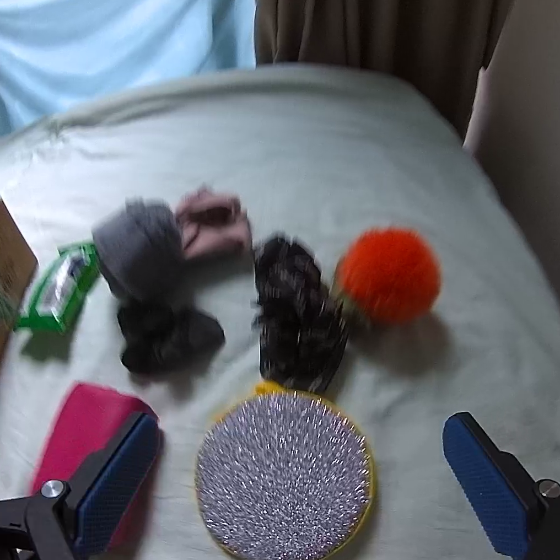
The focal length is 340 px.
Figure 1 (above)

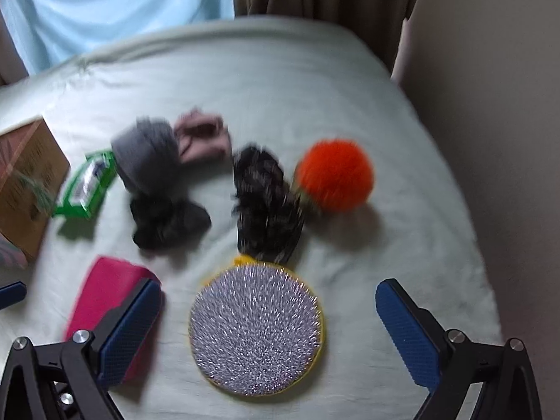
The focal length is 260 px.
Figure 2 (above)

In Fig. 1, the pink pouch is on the left.
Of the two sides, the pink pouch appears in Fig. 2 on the left.
